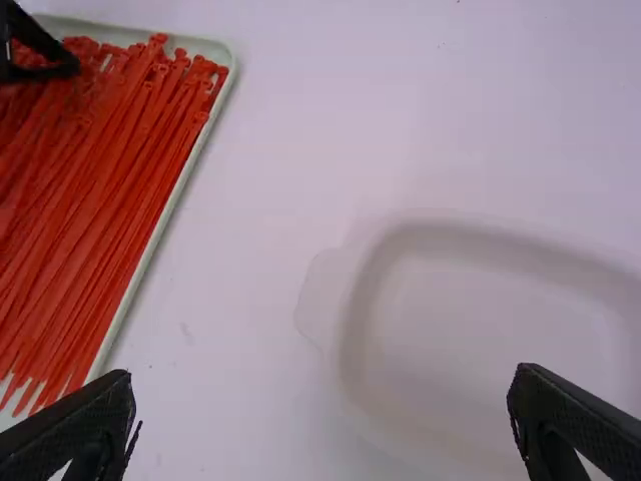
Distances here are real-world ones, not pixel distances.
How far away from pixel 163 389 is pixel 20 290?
14.2cm

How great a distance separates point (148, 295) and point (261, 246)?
9.2 centimetres

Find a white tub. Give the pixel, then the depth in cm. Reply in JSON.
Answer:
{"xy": [471, 332], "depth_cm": 25.3}

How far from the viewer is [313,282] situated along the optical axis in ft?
0.775

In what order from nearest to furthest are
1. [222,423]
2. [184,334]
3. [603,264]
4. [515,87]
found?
[603,264]
[222,423]
[184,334]
[515,87]

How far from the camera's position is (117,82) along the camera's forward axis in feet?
1.165

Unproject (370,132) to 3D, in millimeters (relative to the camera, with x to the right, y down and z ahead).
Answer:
(39, -91, 317)

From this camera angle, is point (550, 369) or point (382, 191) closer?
point (550, 369)

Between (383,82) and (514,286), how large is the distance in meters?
0.196

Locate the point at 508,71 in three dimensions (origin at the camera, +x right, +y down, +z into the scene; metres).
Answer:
(0.153, -0.143, 0.320)

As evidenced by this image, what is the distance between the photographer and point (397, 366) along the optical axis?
0.252 m

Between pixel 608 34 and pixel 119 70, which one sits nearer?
pixel 608 34

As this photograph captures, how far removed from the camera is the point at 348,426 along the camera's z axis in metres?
0.246

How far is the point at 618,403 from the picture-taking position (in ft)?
0.743

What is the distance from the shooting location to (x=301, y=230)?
0.968 feet

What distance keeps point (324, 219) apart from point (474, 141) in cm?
13.1

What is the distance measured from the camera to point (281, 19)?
0.373 metres

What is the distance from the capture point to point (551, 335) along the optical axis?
0.246 meters
